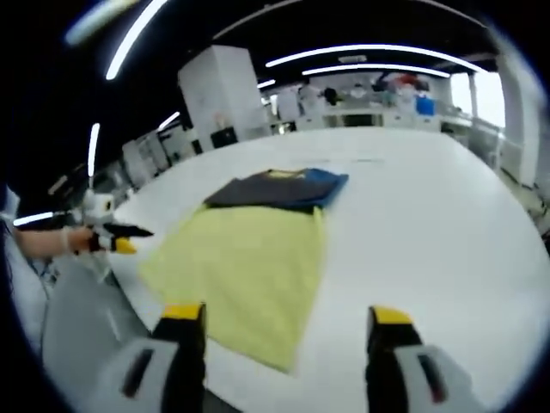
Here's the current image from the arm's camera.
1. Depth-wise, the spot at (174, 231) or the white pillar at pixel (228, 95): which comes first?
the spot at (174, 231)
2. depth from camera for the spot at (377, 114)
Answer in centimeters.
178.6 centimeters
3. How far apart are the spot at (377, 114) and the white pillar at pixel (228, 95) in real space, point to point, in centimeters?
221.7 centimeters
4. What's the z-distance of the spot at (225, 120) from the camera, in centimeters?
247.2 centimeters
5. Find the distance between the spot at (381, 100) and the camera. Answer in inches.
166.2 inches
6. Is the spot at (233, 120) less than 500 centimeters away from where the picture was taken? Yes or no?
yes
